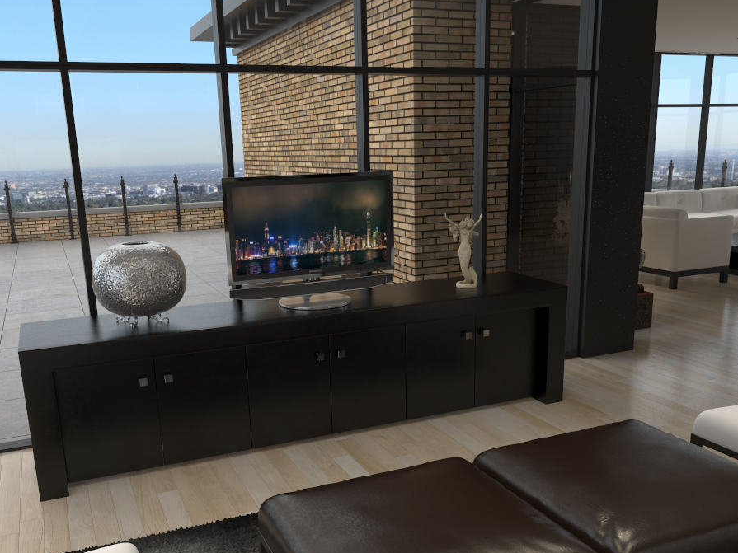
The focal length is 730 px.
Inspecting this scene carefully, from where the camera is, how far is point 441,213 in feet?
16.1

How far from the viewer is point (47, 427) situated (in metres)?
3.30

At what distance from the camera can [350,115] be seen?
14.9ft

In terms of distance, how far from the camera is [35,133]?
3833 millimetres

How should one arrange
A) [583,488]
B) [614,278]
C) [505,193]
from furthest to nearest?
[614,278] → [505,193] → [583,488]

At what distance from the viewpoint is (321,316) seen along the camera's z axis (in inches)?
149

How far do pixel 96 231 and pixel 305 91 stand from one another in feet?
4.78

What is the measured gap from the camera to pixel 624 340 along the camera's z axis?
18.4 ft

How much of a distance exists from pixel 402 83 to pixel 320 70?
572mm

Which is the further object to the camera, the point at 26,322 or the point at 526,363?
the point at 526,363

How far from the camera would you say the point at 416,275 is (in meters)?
4.89

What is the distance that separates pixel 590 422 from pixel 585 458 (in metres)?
1.71

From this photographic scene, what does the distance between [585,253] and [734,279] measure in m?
3.99

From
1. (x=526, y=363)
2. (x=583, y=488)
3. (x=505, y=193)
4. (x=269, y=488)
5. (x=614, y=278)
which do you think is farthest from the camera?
(x=614, y=278)

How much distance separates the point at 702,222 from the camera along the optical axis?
793 cm

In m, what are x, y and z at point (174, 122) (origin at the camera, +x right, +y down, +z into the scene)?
(-1.08, -0.85, 4.11)

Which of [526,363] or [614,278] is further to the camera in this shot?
[614,278]

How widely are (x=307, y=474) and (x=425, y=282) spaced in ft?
5.16

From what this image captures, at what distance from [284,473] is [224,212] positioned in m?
1.38

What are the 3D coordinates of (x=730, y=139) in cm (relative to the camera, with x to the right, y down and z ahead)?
(546, -205, 1132)

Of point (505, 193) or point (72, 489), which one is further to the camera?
point (505, 193)

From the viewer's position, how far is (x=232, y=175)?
4.23 m

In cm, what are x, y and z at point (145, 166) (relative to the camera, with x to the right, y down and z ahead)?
(-124, -61, 408)
